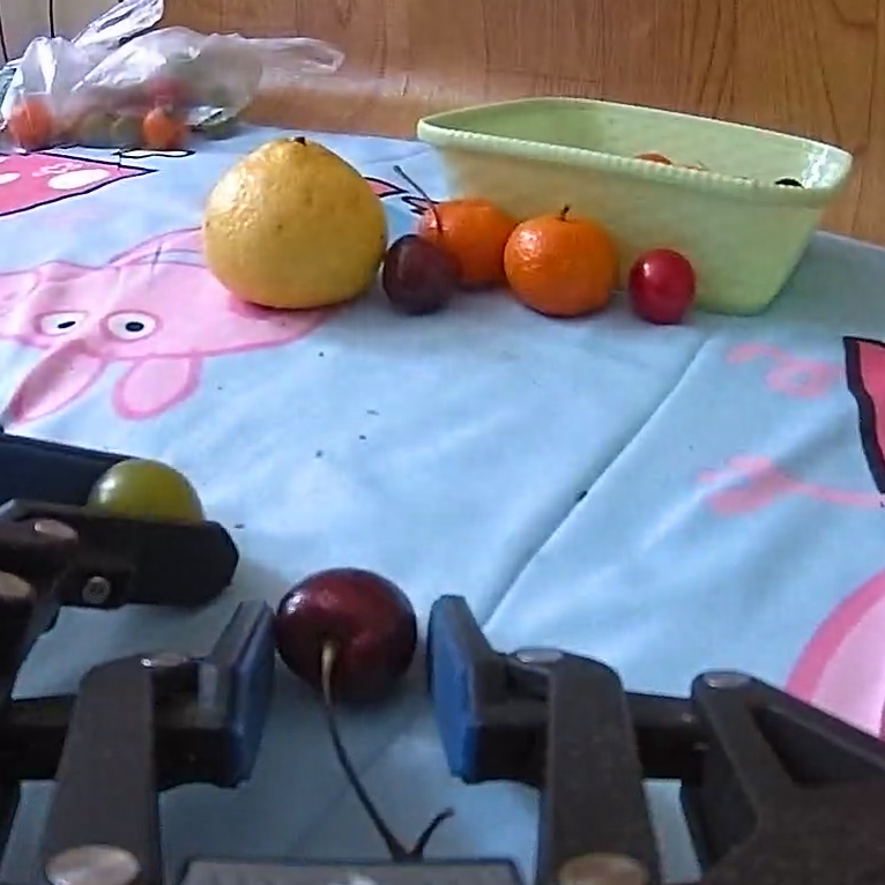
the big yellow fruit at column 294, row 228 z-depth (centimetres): 22.6
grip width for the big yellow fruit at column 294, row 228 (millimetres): 52
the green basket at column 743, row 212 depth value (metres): 0.215
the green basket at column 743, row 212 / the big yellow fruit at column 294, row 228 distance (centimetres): 12.5
